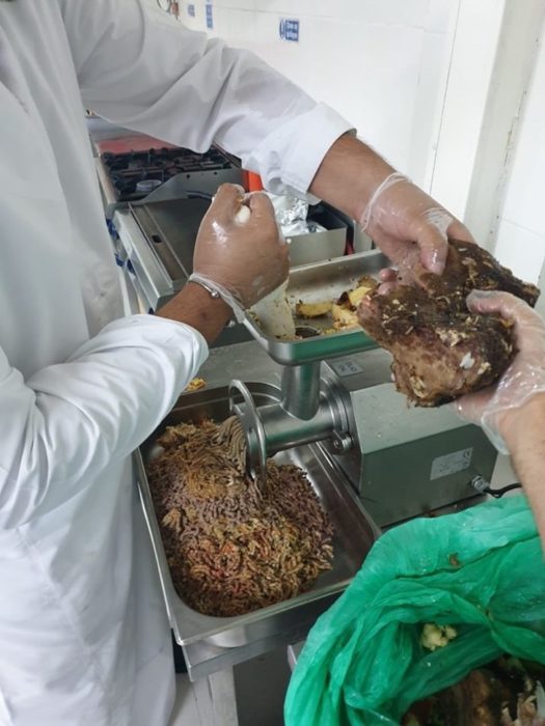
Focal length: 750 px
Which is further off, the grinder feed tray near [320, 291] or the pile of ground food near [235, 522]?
The grinder feed tray.

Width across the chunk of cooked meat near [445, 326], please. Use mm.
150 mm.

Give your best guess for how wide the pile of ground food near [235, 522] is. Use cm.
25.7 cm.

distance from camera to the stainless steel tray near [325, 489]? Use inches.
39.4 in.

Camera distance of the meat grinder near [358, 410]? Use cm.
89.6 cm.

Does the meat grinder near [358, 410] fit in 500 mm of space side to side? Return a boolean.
True

